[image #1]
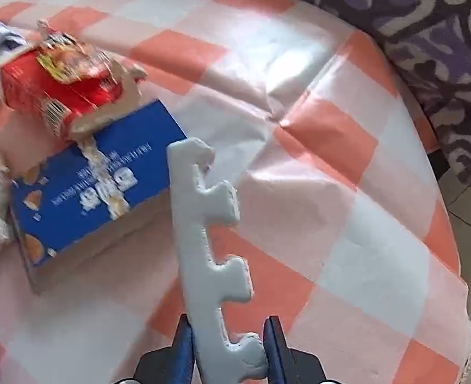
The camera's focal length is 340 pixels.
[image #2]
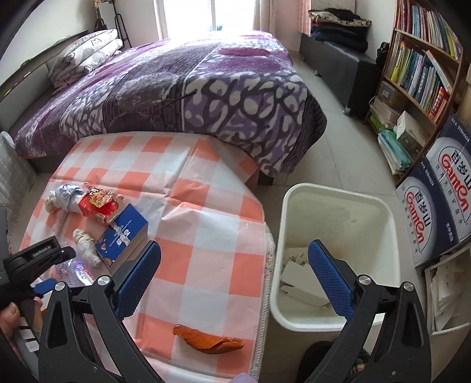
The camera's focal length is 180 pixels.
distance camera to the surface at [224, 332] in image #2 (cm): 17
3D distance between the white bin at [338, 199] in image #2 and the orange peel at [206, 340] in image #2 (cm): 29
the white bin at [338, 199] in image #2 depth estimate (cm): 28
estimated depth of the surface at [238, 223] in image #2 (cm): 26
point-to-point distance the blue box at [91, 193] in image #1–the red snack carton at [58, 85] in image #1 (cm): 6
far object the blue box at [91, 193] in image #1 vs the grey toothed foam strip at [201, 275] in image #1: blue box
